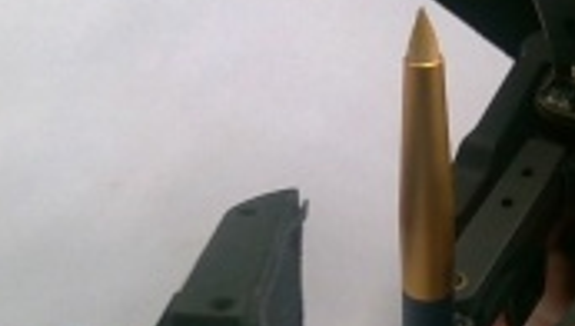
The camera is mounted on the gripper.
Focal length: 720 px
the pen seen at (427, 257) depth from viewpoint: 11 centimetres
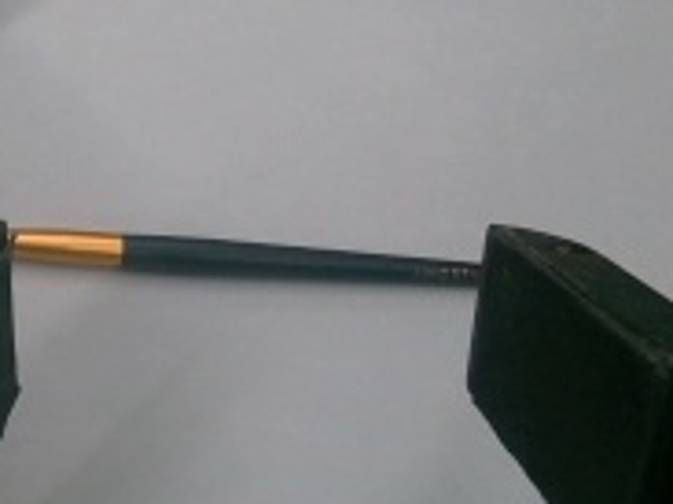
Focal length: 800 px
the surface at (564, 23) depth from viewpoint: 30 centimetres
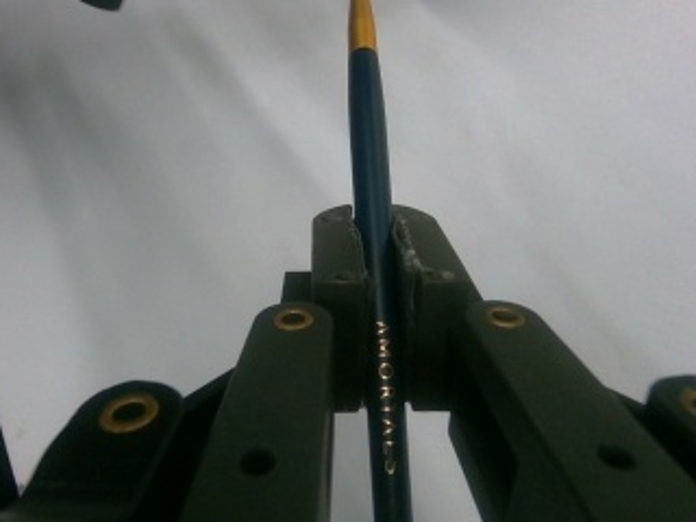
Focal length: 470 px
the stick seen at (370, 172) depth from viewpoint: 10 centimetres
